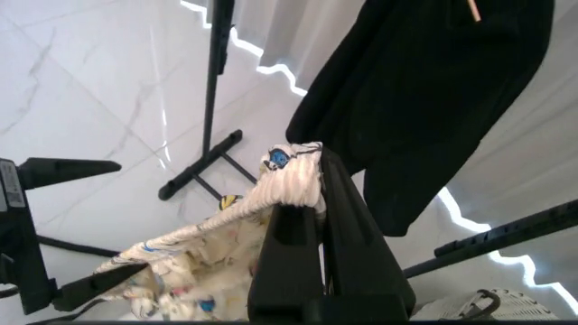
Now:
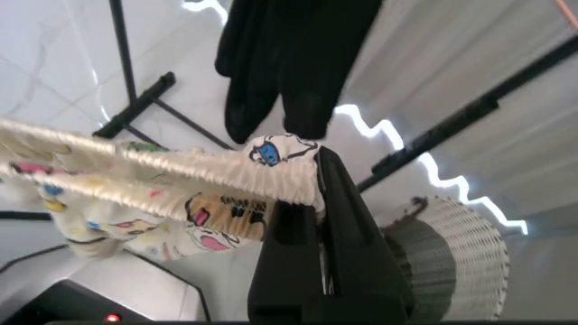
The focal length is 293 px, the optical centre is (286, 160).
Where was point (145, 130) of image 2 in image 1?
[211, 181]
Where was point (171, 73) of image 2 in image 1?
[239, 131]
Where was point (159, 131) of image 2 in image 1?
[223, 182]
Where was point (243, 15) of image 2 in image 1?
[323, 99]
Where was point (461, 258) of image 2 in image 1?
out of view
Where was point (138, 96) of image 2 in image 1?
[210, 149]
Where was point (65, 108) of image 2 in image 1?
[148, 156]
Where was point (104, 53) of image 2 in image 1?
[185, 109]
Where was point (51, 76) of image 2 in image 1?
[141, 127]
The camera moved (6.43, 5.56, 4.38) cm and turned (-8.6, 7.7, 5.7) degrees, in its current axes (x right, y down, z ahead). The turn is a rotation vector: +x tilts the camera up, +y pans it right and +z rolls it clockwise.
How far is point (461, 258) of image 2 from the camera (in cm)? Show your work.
Same point in image 1: out of view, so can't triangulate
Depth ≈ 81.9 cm
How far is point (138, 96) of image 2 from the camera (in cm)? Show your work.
Same point in image 1: (210, 149)
Lens distortion: small
With the camera's turn undone = (210, 149) rotated by (8.6, -7.7, -5.7) degrees = (162, 113)
Parallax in x = 162 - 138 = 24 px
Pixels from centre = 162 - 286 = -124 px
Depth = (focal length * move right - pixels from centre * move ahead) / parallax = (293 * 6.43 - (-124) * 4.38) / 24 = (1883.99 - (-543.12)) / 24 = 2427.11 / 24 = 101.1 cm
